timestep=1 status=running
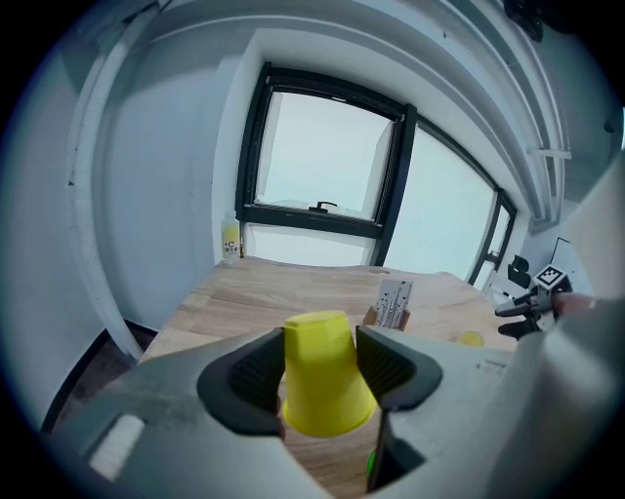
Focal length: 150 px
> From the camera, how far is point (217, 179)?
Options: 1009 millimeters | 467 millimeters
467 millimeters
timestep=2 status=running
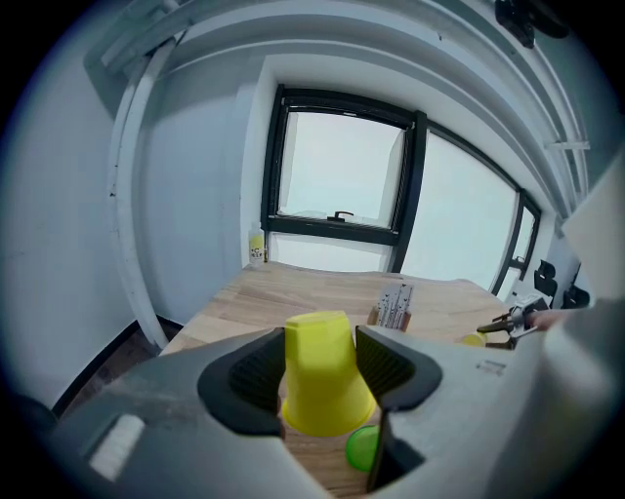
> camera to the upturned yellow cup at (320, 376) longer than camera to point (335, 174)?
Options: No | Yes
No
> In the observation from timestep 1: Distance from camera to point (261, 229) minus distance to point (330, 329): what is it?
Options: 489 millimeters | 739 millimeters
739 millimeters
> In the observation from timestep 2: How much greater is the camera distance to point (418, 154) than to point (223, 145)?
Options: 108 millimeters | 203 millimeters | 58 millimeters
203 millimeters
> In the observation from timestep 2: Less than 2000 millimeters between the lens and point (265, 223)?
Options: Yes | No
Yes
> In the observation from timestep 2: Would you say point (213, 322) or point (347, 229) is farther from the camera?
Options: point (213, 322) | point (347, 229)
point (347, 229)
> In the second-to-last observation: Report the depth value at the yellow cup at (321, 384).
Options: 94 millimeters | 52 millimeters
94 millimeters
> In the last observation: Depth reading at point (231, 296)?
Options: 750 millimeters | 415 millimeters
415 millimeters
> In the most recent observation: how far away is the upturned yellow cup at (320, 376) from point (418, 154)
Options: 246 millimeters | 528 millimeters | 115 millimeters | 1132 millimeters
1132 millimeters
